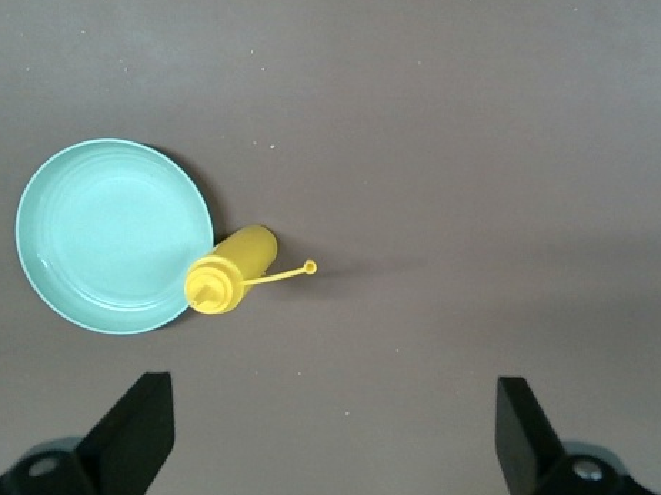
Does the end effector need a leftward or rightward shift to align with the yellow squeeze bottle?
left

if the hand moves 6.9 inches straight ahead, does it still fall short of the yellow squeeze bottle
Yes.

